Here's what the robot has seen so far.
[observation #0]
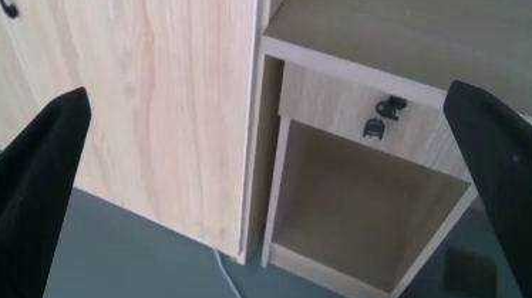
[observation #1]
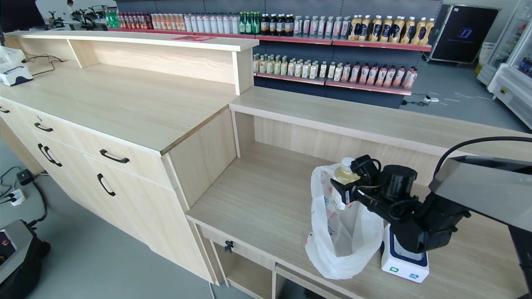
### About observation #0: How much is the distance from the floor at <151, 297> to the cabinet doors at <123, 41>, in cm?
59.6

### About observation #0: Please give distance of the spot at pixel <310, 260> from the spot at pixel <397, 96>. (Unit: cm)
51.3

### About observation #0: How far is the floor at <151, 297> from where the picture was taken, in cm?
101.6

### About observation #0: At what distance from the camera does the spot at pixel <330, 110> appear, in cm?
60.6

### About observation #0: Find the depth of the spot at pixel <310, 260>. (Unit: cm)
97.1

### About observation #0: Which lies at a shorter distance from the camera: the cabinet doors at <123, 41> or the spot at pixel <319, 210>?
cabinet doors at <123, 41>

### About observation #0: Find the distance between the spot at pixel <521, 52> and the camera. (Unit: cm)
56.6

